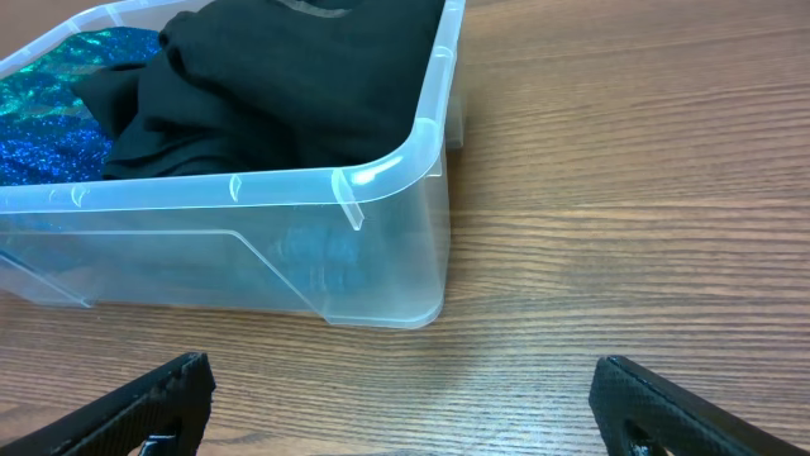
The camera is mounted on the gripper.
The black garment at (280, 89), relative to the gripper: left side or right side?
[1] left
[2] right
1
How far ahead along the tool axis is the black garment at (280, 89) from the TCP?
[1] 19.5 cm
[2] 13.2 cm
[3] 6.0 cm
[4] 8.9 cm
2
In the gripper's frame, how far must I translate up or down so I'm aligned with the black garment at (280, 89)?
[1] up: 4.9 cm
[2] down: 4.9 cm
1
